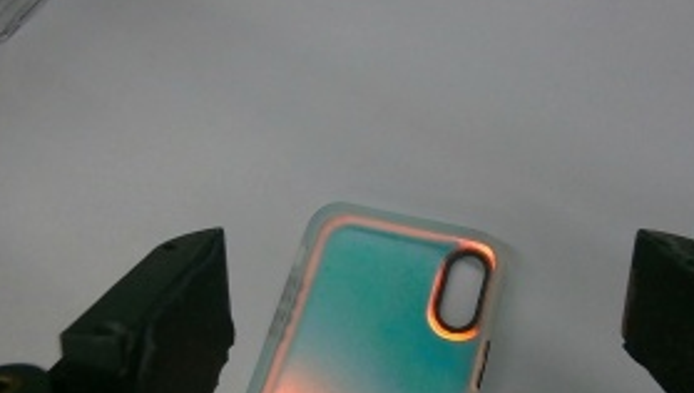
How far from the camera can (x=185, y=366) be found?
0.254 feet

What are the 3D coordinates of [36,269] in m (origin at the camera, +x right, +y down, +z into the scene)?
(-0.132, 0.032, 0.236)

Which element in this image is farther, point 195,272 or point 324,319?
point 324,319

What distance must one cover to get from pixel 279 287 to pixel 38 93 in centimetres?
17.5

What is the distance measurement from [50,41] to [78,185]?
0.318 feet

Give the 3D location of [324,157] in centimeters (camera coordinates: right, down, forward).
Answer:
(-0.9, -1.5, 22.3)

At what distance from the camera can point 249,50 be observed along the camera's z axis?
259 millimetres

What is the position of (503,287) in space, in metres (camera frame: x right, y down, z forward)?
(0.054, 0.031, 0.181)

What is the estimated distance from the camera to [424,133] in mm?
215

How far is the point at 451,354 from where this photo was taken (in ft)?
0.576

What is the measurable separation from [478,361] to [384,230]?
0.192 ft

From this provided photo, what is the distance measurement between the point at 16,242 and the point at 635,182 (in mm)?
256

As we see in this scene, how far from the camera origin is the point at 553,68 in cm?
21.3

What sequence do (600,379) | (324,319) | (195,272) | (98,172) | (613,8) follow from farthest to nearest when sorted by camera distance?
(98,172) > (613,8) > (324,319) > (600,379) > (195,272)

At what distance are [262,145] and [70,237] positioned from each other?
92 millimetres

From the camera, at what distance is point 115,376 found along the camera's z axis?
6.4 centimetres

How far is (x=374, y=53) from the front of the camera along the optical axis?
23.9 cm

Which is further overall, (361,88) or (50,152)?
(50,152)

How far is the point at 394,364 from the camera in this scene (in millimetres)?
179

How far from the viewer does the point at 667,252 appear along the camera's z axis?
0.082 metres

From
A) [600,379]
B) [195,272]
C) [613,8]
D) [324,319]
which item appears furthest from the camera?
[613,8]

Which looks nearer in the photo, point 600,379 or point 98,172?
point 600,379
